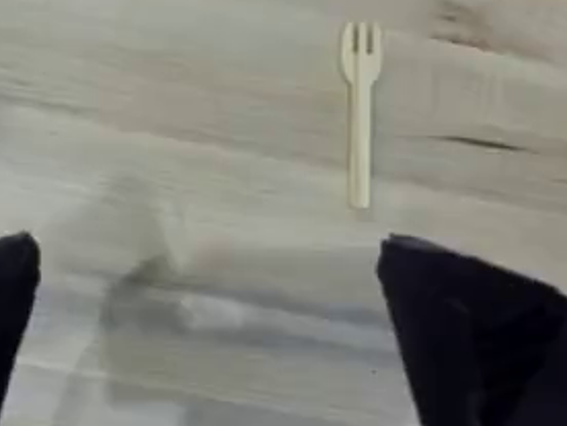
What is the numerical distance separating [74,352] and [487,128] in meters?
0.281

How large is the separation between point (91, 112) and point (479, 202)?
239 mm

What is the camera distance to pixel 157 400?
0.427 m

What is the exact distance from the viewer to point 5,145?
1.381ft

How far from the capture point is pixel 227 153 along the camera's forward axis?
443 millimetres

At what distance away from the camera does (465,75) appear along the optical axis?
18.60 inches

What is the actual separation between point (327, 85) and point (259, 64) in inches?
1.68

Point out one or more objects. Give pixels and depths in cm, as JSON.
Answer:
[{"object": "fork", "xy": [360, 110], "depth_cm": 45.5}]

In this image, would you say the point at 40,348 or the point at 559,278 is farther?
the point at 559,278

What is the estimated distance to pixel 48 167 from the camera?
0.425 metres

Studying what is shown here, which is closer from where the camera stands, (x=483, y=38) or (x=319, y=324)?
(x=319, y=324)

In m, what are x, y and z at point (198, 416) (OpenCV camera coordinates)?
(-0.049, 0.117, 0.431)

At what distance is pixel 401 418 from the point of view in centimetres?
45.2

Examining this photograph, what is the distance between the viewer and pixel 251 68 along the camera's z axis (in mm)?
449

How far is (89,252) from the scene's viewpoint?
0.426 meters

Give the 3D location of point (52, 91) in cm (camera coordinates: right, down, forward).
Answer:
(-13.5, -7.1, 42.8)

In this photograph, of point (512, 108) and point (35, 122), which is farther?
point (512, 108)

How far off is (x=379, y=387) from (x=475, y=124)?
0.169 m
